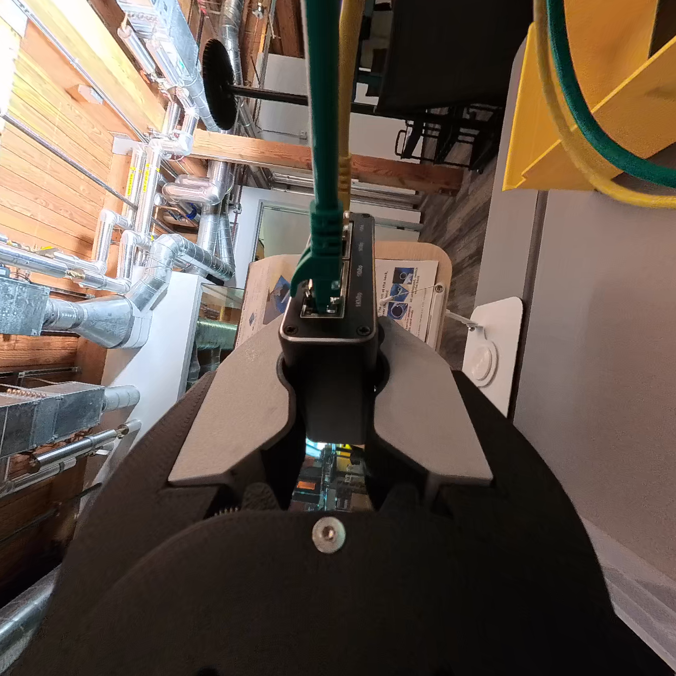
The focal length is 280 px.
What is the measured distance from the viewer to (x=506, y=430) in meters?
0.073

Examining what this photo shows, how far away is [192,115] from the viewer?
255.8 cm

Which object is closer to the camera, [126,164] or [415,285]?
[415,285]

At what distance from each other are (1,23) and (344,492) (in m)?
5.314

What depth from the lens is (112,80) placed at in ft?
6.929

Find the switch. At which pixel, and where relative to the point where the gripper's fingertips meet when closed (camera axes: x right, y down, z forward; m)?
(329, 336), offset (-0.002, 0.009, -0.064)

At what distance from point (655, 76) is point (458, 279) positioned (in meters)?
2.518

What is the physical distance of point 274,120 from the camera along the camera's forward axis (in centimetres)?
480.5

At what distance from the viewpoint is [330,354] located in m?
0.082

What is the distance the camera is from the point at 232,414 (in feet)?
0.255

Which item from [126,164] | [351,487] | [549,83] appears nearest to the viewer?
[549,83]

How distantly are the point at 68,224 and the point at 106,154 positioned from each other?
816 mm

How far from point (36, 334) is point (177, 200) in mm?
2017

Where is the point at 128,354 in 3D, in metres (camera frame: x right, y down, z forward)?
(-2.018, 0.154, 2.734)

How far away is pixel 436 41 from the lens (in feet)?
2.631

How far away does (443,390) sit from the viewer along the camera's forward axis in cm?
8.5

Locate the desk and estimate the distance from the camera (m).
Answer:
(600, 365), 0.297 m

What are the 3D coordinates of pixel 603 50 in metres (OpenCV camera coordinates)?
(0.325, -0.351, 0.347)

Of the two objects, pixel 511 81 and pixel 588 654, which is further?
pixel 511 81
